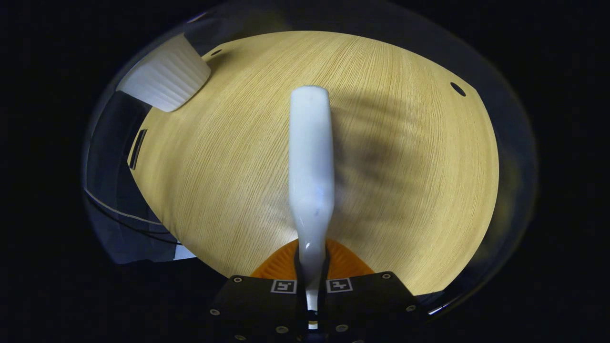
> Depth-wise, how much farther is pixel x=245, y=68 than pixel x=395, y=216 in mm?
66 mm
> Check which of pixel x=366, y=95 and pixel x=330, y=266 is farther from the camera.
pixel x=366, y=95
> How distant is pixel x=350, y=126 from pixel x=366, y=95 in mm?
62 mm
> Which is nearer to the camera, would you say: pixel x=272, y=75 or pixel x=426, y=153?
pixel x=426, y=153
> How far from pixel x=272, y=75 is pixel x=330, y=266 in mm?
296 mm
